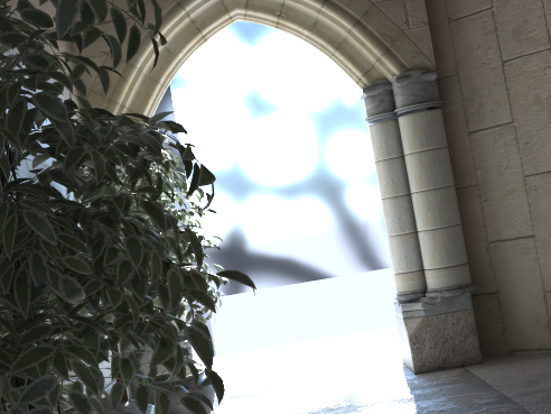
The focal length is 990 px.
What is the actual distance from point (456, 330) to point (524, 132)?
1208 millimetres

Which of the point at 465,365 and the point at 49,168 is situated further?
the point at 465,365

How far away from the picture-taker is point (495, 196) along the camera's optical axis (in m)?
5.99

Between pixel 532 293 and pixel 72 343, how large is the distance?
4.80m

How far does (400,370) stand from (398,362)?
37cm

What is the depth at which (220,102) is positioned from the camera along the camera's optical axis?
7.83m

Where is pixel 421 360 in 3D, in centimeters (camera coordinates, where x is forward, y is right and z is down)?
(585, 86, 90)

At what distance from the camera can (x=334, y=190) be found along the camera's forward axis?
7.79 metres

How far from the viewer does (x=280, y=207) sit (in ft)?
25.6

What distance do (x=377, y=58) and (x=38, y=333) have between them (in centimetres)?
480

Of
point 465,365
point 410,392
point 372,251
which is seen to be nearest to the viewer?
point 410,392

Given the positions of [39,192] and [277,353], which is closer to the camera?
[39,192]

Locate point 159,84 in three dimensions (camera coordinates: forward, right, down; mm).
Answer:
(6124, -717, -752)

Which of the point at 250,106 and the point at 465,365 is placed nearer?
the point at 465,365

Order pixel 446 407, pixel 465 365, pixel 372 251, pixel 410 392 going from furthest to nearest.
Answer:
pixel 372 251, pixel 465 365, pixel 410 392, pixel 446 407

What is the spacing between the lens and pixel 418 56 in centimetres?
595

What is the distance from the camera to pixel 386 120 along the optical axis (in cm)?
607

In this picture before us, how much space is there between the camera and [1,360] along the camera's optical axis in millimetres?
1433

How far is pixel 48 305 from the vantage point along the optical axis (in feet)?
5.17

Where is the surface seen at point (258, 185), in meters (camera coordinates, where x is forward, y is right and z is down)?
(7.80, -0.14, -0.17)

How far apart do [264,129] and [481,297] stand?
2451 mm

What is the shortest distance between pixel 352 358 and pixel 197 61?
8.59 feet

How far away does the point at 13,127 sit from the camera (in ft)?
4.53
